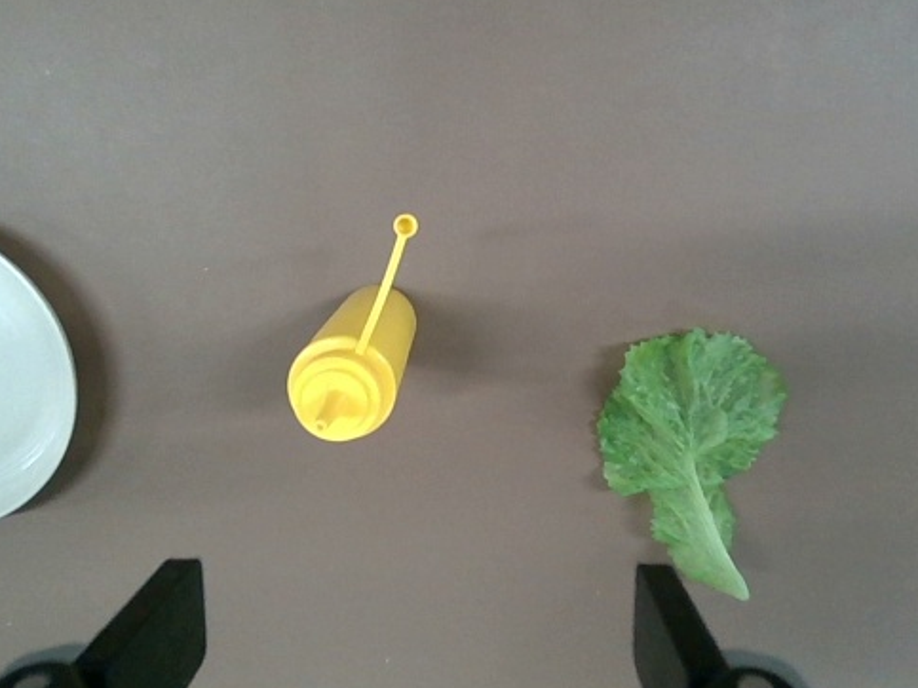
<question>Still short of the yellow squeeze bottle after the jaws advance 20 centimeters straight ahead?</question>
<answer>No.</answer>
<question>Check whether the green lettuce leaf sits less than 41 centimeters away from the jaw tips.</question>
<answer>Yes.</answer>
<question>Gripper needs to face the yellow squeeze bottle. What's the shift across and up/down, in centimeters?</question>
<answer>Left: 4.2 centimeters; up: 1.6 centimeters.</answer>
